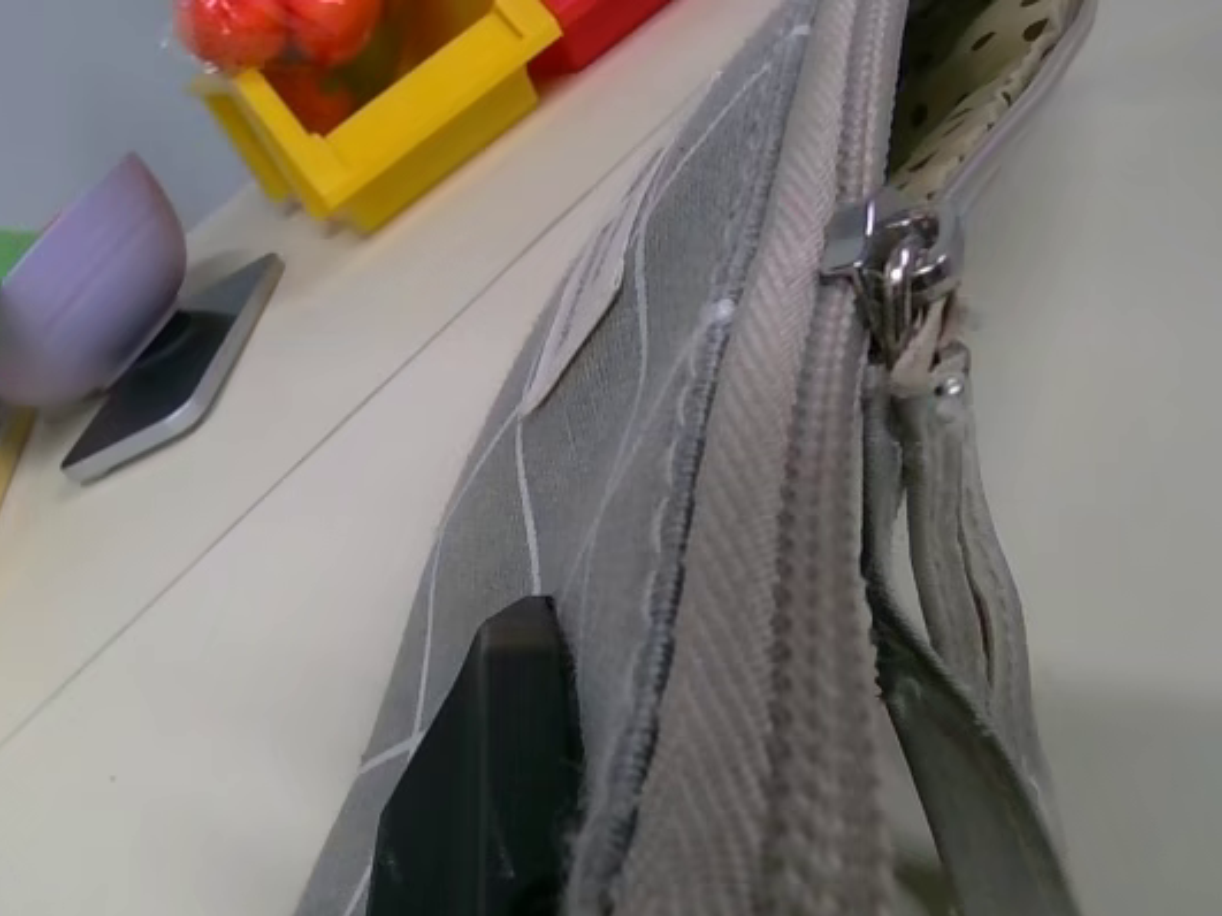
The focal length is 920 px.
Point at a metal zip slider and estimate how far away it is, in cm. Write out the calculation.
Pixel: (891, 242)
Endpoints: (836, 217), (937, 300)
Span in pixels = sqrt((937 - 836)^2 + (300 - 217)^2) = 131 px
Actual span: about 1.0 cm
Depth = focal length * actual span / span in pixels = 920 * 1.0 / 131 = 7.0 cm
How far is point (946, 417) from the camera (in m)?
0.070
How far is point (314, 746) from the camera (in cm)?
17.6
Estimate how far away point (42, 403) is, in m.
0.414
